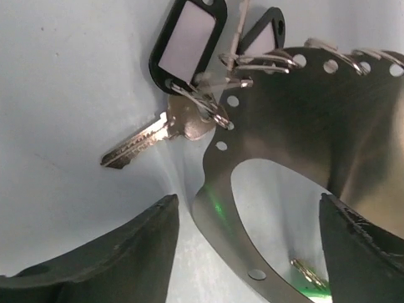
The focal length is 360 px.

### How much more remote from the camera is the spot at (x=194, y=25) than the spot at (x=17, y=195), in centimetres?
2.0

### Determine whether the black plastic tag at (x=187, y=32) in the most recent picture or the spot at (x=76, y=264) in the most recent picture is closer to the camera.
spot at (x=76, y=264) in the most recent picture

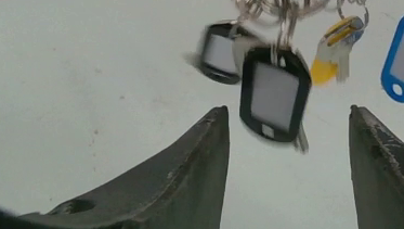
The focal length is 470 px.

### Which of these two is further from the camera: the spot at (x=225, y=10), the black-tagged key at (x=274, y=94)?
spot at (x=225, y=10)

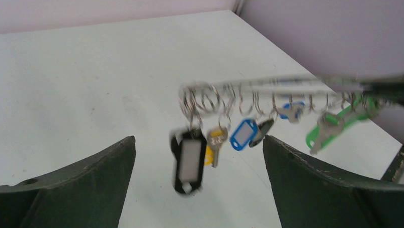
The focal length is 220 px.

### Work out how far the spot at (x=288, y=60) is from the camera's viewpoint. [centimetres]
69.9

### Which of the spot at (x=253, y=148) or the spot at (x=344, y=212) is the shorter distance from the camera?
spot at (x=344, y=212)

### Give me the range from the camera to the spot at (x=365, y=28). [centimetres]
58.7

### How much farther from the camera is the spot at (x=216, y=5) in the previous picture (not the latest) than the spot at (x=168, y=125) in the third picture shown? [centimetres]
17.3

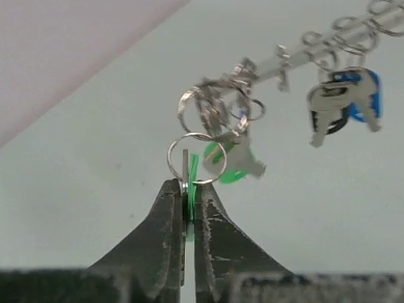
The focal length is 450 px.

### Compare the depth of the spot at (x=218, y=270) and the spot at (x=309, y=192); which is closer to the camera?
spot at (x=218, y=270)

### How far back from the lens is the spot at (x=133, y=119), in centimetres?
62.9

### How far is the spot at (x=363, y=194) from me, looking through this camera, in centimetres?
45.8

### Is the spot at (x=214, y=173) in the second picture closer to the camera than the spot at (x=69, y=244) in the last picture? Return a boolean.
true

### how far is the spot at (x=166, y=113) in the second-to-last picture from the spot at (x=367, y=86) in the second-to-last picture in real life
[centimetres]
34.5

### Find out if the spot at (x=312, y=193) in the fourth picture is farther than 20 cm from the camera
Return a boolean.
true

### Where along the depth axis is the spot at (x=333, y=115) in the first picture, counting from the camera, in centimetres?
12.1

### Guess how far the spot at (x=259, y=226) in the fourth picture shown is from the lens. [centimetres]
46.7

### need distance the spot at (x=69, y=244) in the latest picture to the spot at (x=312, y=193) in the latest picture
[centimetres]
27.9

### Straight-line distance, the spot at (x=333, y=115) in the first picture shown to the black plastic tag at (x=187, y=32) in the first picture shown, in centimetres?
6.8

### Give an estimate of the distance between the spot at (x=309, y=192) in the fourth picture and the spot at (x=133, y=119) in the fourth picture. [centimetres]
27.5

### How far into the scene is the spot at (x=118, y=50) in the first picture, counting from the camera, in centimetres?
13.6

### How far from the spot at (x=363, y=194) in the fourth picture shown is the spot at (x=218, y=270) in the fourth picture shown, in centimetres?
41.3

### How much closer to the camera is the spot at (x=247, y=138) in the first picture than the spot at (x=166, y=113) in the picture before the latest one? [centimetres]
29.7

